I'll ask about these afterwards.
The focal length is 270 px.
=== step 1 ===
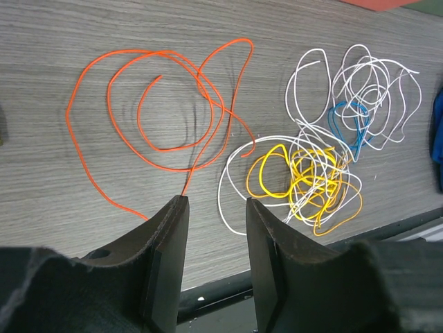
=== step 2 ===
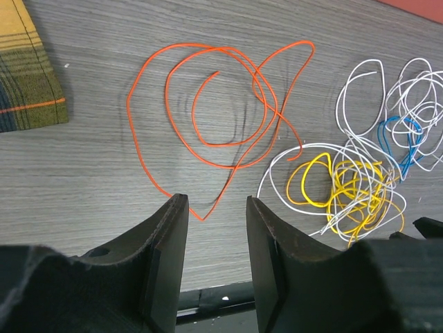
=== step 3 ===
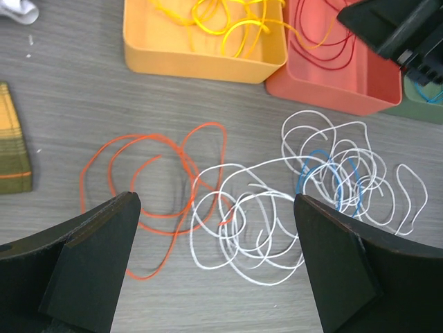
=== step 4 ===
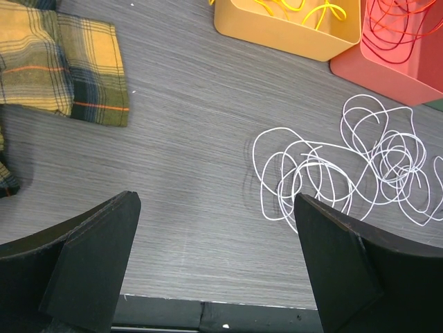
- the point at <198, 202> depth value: 31.8 cm
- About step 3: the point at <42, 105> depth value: 28.1 cm
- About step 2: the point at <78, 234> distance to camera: 23.7 cm
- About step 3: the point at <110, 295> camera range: 11.2 cm
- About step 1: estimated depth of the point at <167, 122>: 25.6 cm
